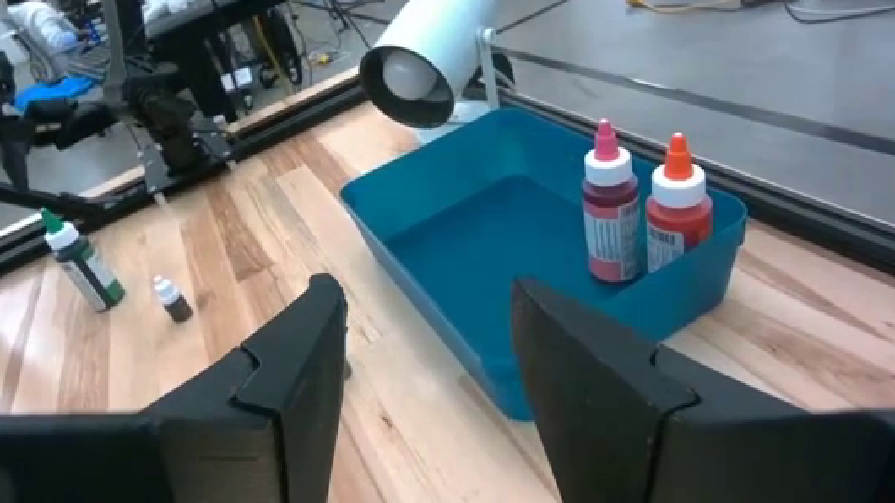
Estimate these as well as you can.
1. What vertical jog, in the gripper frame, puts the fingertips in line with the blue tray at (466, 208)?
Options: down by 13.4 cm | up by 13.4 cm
down by 13.4 cm
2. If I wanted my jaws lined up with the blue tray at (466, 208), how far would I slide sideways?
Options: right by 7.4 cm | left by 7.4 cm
right by 7.4 cm
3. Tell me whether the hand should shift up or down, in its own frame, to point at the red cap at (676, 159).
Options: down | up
down
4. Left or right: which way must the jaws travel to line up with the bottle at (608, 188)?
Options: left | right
right
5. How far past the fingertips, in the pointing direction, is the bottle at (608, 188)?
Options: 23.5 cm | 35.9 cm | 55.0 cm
23.5 cm
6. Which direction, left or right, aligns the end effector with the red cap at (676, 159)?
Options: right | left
right
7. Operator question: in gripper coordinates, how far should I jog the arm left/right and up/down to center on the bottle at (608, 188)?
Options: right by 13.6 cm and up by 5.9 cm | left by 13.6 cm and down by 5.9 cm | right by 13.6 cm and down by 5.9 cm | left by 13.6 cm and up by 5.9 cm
right by 13.6 cm and down by 5.9 cm
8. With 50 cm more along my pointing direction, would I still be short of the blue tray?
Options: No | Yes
No
